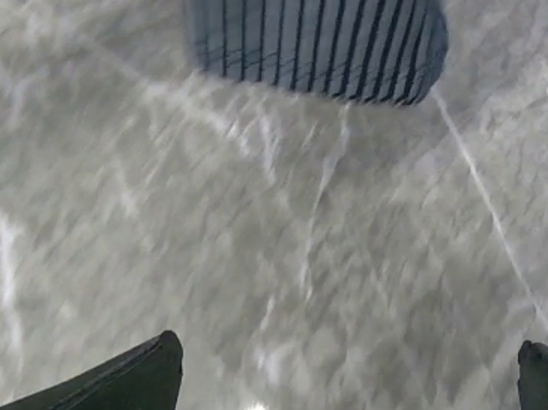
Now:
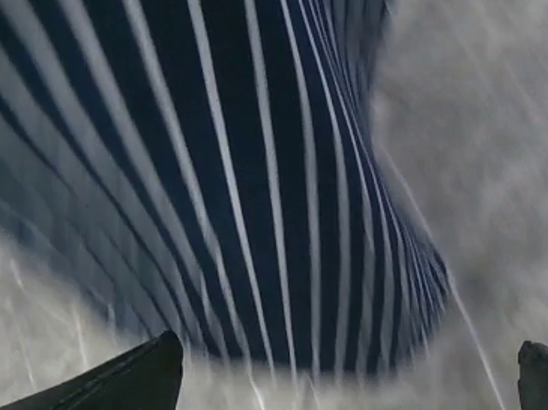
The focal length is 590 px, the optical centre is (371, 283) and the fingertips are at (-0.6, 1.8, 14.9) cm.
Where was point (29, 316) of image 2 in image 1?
[62, 136]
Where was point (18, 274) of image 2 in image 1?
[48, 102]
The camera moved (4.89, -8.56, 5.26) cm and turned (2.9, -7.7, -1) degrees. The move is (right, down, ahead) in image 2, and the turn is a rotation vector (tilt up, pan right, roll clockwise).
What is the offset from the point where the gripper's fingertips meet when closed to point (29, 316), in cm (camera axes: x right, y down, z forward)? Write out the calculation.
Same point in image 1: (62, 136)
Lens distortion: small
Corrected for the turn = (62, 136) rotated by (-2.9, 7.7, 1) degrees = (162, 170)
Disparity in y = 170 − 316 = -146 px
Pixels from centre = 170 − 283 = -113 px
Depth = (focal length × move down − pixels from centre × move ahead) ÷ disparity = (590 × (-8.56) − (-113) × 5.26) ÷ (-146) = (-5050.4 − (-594.38)) ÷ (-146) = -4456.02 ÷ (-146) = 30.5 cm
Right of the camera ≈ -17.9 cm
Down from the camera ≈ 1.7 cm
Offset = (right, down, depth) − fingertips = (-17.9, 1.7, 30.5) − (-0.6, 1.8, 14.9) = (-17.3, -0.1, 15.6) cm
Between the fingers? no
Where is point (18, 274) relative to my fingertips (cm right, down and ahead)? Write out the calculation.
Same point in image 1: (48, 102)
Lens distortion: small
Corrected for the turn = (48, 102) rotated by (-2.9, 7.7, 1) degrees = (151, 139)
Disparity in y = 139 − 274 = -135 px
Pixels from centre = 139 − 283 = -144 px
Depth = (focal length × move down − pixels from centre × move ahead) ÷ disparity = (590 × (-8.56) − (-144) × 5.26) ÷ (-135) = (-5050.4 − (-757.44)) ÷ (-135) = -4292.96 ÷ (-135) = 31.8 cm
Right of the camera ≈ -19.3 cm
Down from the camera ≈ -0.5 cm
Offset = (right, down, depth) − fingertips = (-19.3, -0.5, 31.8) − (-0.6, 1.8, 14.9) = (-18.7, -2.3, 16.9) cm
Between the fingers? no
